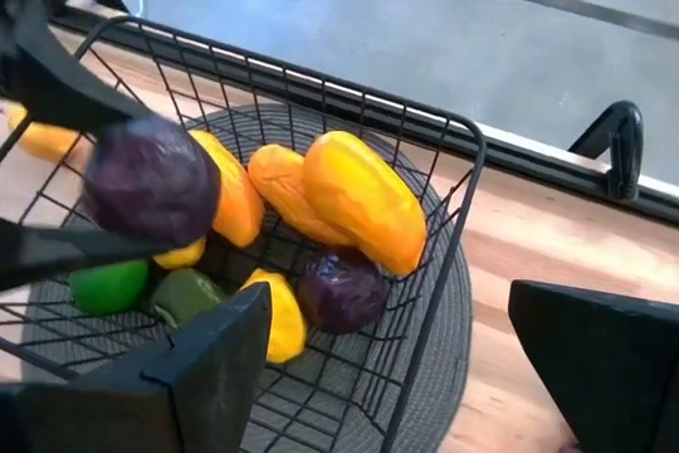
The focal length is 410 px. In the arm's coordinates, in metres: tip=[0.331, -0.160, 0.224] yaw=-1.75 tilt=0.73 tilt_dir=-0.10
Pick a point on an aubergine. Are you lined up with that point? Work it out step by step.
Aubergine: at (151, 181)
Where the gripper would land if lowered vertically: (388, 355)
Gap right in the image ≈ -0.102 m
Gap up in the image ≈ 0.060 m
Image right, in the arm's axes = (cos(yaw), sin(yaw)) = (cos(-1.75), sin(-1.75)) = (-0.178, -0.984)
Image up, in the arm's axes = (-sin(yaw), cos(yaw)) = (0.984, -0.178)
Move = gap right × image right + gap up × image up = -0.102 × (-0.178, -0.984) + 0.060 × (0.984, -0.178) = (0.077, 0.090) m
New position = tip + move = (0.331, -0.160) + (0.077, 0.090) = (0.408, -0.070) m
Length of the move = √(0.077² + 0.090²) = 0.118 m
Lined up (within 0.02 m)? 0.118 ≥ 0.02, so no
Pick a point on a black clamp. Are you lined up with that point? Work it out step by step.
Black clamp: at (615, 132)
Where the gripper would land if lowered vertically: (388, 355)
Gap right in the image ≈ 0.210 m
Gap up in the image ≈ 0.193 m
Image right, in the arm's axes = (cos(yaw), sin(yaw)) = (cos(-1.75), sin(-1.75)) = (-0.178, -0.984)
Image up, in the arm's axes = (-sin(yaw), cos(yaw)) = (0.984, -0.178)
Move = gap right × image right + gap up × image up = 0.210 × (-0.178, -0.984) + 0.193 × (0.984, -0.178) = (0.153, -0.241) m
New position = tip + move = (0.331, -0.160) + (0.153, -0.241) = (0.484, -0.401) m
Length of the move = √(0.153² + (-0.241)²) = 0.285 m
Lined up (within 0.02 m)? 0.285 ≥ 0.02, so no
